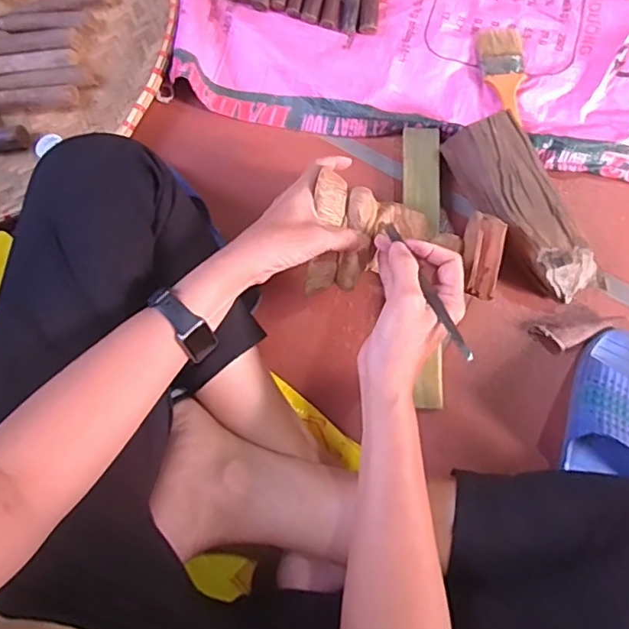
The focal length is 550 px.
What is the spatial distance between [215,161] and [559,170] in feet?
1.232

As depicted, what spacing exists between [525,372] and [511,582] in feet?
0.665

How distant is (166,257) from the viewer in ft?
1.486

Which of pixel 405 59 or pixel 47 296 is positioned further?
pixel 405 59

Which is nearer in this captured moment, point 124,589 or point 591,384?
point 124,589

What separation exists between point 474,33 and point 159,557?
1.978 feet

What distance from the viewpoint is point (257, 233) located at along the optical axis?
0.442m

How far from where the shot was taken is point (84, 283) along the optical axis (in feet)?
1.387

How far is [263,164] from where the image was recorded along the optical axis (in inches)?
23.40

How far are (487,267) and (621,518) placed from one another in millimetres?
207

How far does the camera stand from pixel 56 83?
0.570 metres

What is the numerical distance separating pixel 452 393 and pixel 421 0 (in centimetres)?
44.4

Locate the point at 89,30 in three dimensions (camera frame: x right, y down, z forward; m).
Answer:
(-0.264, -0.333, 0.586)

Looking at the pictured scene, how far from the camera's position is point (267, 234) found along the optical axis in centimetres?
43.9

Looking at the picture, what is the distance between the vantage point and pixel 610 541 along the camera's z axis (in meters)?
0.410

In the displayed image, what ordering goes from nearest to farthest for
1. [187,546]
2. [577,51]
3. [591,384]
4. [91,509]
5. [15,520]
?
1. [15,520]
2. [91,509]
3. [187,546]
4. [591,384]
5. [577,51]

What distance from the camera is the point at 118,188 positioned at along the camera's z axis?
438 millimetres

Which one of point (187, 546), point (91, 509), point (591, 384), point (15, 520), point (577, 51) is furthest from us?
point (577, 51)

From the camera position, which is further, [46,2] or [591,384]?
[46,2]

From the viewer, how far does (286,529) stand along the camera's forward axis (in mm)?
465

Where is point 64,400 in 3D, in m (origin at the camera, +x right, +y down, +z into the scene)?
(-0.172, 0.055, 0.386)

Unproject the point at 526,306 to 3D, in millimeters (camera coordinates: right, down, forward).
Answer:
(216, -13, 567)

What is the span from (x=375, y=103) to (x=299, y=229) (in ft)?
0.701
